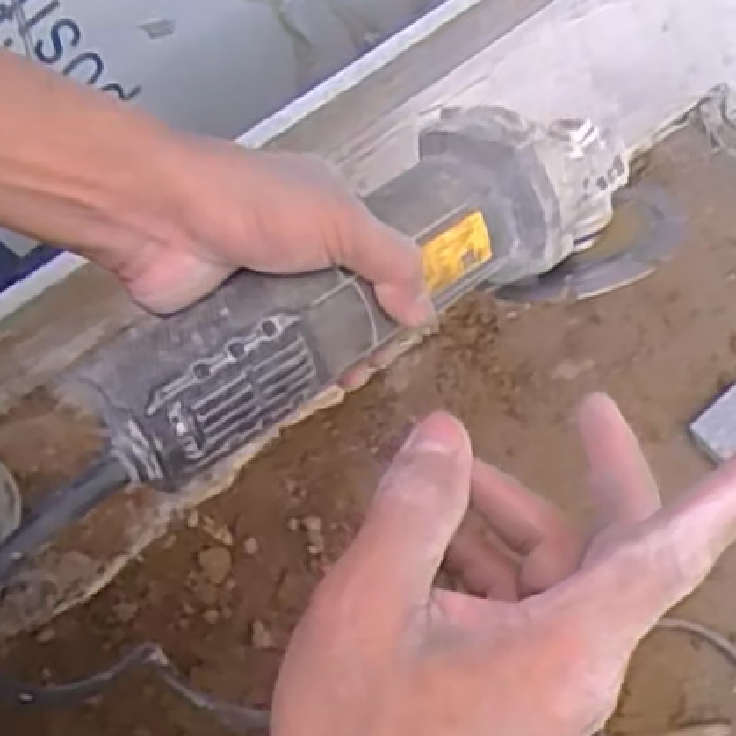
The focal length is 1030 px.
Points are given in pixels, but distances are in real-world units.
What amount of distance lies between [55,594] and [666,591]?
1.875 feet

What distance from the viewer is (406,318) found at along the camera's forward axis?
39.3 centimetres

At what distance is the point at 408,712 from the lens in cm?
24.9

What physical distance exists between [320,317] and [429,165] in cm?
9.3

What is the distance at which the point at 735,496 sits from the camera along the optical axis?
0.254 meters

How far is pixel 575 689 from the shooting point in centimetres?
24.6

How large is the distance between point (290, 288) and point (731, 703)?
22.46 inches

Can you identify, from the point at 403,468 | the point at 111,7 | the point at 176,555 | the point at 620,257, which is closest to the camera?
the point at 403,468

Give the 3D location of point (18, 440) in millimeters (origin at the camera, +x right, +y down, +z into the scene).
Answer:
(-267, 54, 785)

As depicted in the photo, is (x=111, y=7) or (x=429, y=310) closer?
(x=429, y=310)

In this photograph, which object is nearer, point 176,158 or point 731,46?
point 176,158

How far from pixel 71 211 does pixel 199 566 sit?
46.3 cm

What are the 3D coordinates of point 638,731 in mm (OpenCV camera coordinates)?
(195, 262, 761)

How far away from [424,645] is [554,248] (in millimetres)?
227

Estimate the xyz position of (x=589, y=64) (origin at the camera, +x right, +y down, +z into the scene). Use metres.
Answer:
(0.209, -0.287, 0.954)

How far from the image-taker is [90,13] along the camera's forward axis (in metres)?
0.869

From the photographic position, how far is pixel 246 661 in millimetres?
762

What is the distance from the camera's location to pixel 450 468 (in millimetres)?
279

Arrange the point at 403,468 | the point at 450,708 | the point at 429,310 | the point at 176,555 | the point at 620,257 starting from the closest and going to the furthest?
the point at 450,708
the point at 403,468
the point at 429,310
the point at 620,257
the point at 176,555

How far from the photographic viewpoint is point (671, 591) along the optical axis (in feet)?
0.824

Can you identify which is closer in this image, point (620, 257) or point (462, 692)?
point (462, 692)

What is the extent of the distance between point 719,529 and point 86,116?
23.5 cm

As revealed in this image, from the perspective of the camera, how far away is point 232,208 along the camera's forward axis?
35.5 cm
